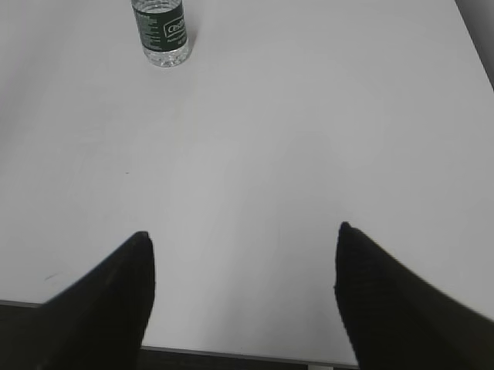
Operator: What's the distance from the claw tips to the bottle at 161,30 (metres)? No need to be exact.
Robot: 0.41
